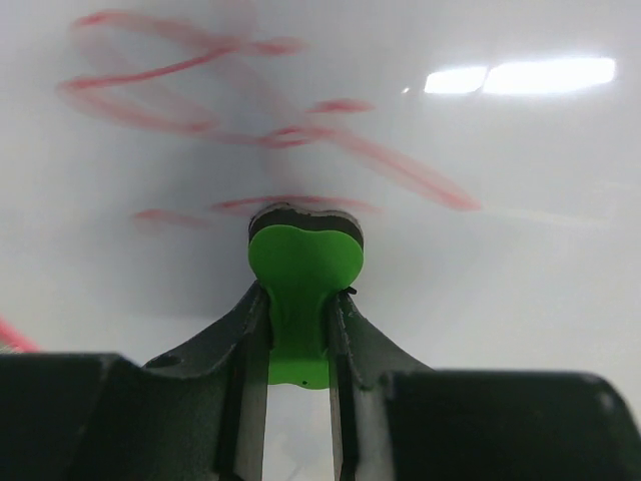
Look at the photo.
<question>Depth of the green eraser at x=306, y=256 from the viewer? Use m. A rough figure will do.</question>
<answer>I'd say 0.12 m.</answer>
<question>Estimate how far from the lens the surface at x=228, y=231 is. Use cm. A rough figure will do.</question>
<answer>Close to 14 cm.</answer>
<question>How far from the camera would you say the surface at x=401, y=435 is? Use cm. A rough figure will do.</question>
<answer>Somewhere near 3 cm.</answer>
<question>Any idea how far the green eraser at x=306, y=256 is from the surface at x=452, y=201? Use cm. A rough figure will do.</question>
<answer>That's roughly 6 cm.</answer>
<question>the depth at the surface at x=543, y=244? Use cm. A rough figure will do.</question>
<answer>About 15 cm.</answer>
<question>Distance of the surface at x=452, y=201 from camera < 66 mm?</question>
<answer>nope</answer>
